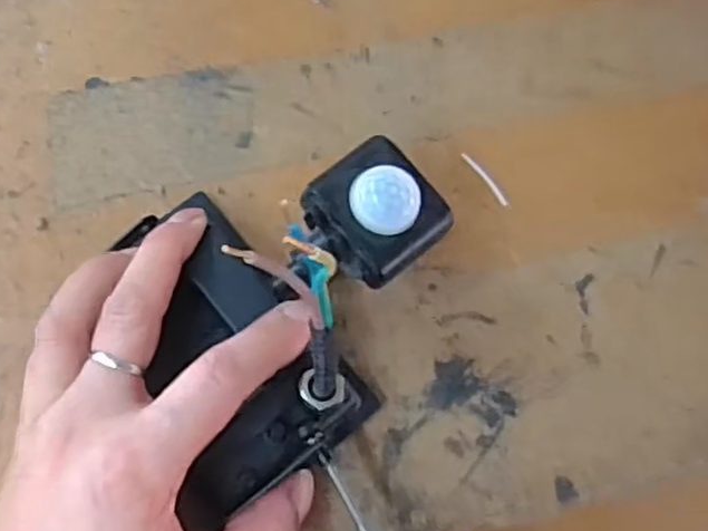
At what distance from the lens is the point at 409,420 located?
0.30 metres

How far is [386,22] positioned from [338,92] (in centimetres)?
4.1

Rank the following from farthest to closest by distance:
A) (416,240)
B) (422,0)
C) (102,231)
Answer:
1. (422,0)
2. (102,231)
3. (416,240)

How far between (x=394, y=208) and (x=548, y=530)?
34.52 inches

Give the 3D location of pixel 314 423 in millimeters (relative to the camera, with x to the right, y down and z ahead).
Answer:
(-15, 53, 274)

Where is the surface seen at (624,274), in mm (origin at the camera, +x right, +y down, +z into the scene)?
(102, 2, 327)

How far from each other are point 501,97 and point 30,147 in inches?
7.91

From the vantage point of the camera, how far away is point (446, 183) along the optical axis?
336mm

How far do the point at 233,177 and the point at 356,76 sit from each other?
71mm

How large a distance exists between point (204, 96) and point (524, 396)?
17.4 cm

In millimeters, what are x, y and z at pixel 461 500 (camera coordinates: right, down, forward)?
(36, 83, 298)

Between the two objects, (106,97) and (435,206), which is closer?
(435,206)

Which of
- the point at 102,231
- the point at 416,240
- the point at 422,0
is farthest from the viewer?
the point at 422,0

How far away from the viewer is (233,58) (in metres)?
0.33

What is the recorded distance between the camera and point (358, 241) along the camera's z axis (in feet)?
0.87

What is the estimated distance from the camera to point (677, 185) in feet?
1.11

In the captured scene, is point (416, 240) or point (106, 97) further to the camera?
point (106, 97)

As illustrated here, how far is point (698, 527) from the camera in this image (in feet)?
3.60

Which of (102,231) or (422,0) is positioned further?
(422,0)

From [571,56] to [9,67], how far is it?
0.24 metres

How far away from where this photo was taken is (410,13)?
34.9cm

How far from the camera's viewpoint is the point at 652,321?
32.4cm

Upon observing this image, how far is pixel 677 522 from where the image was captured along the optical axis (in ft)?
3.57
